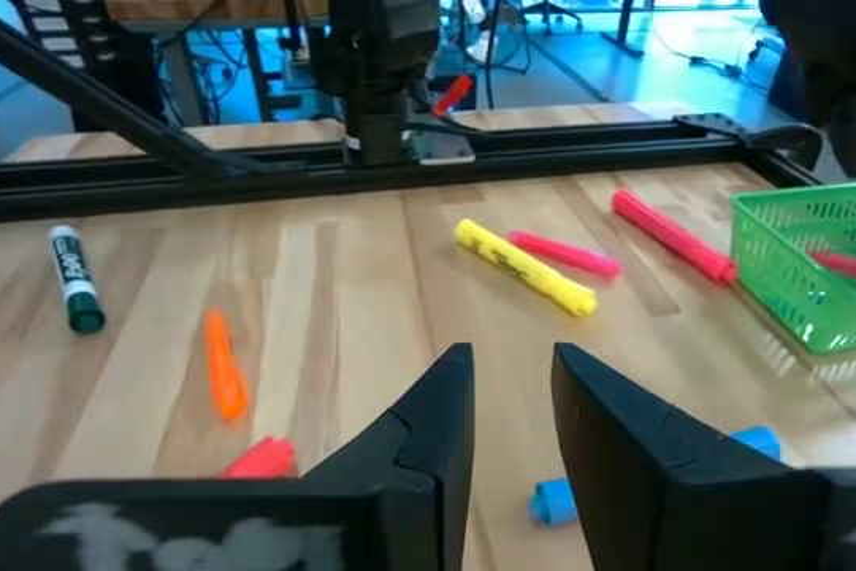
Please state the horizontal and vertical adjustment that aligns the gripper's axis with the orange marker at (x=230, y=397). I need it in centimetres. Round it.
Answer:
It's 14 centimetres left and 10 centimetres down in the gripper's frame.
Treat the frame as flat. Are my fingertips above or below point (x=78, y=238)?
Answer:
The fingertips appear below point (x=78, y=238) in the frame.
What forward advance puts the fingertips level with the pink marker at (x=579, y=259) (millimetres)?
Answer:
257 millimetres or so.
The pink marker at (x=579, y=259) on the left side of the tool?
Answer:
no
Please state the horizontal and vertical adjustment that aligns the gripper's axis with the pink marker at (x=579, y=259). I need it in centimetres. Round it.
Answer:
To center the pink marker at (x=579, y=259) on the tool axis, the gripper moves 7 centimetres right and 6 centimetres down.
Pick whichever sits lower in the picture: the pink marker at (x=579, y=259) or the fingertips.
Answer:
The fingertips are lower in the picture.
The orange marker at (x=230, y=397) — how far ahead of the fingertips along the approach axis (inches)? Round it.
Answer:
About 5 inches, forward only.
